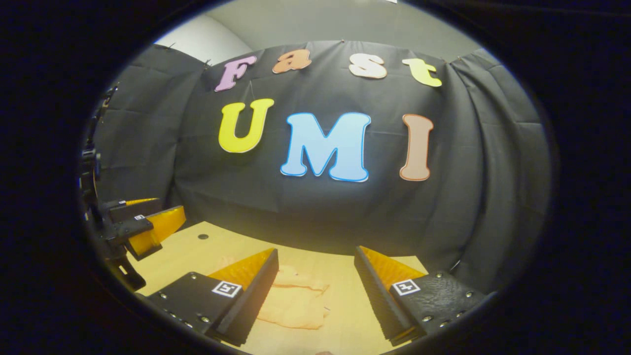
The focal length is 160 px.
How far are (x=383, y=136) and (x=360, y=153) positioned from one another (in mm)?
123

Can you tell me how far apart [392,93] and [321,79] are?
34.0cm

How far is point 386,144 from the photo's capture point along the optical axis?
537 mm

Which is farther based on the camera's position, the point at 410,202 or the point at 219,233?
the point at 219,233

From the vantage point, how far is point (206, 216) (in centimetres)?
68.5

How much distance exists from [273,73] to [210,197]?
843mm

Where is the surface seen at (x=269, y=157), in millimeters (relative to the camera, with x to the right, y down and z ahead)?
(-197, -118, 630)

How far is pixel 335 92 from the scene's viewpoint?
59.0 cm

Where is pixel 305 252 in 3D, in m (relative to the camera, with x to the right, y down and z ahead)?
(-0.046, 0.329, 0.591)

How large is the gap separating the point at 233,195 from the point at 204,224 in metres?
0.29

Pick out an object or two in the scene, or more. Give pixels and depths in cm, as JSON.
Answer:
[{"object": "table", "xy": [197, 254], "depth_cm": 41.1}]

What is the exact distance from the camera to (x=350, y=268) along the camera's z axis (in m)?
0.49

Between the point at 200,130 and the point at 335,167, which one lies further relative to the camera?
the point at 200,130

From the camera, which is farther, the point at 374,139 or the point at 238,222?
the point at 238,222

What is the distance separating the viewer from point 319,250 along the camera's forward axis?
59.9cm

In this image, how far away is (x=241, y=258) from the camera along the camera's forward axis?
47.3 cm

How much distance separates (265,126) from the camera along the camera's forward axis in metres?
0.64

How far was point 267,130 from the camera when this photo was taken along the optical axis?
64.0 centimetres
